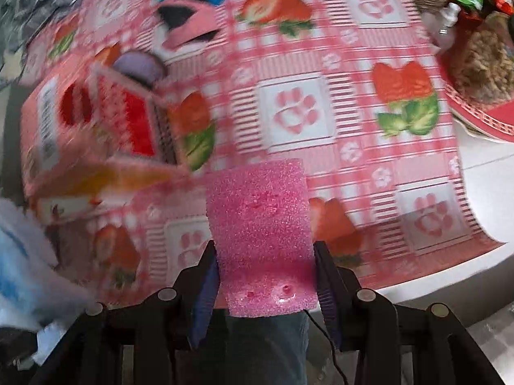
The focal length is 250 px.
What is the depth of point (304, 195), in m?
0.102
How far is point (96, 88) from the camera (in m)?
0.125
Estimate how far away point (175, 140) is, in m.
0.235
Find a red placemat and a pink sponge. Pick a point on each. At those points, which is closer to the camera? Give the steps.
Red placemat: pixel (283, 88), depth ≈ 24.1 cm
Pink sponge: pixel (259, 208), depth ≈ 10.3 cm
Depths: 10.3 < 24.1
Answer: pink sponge
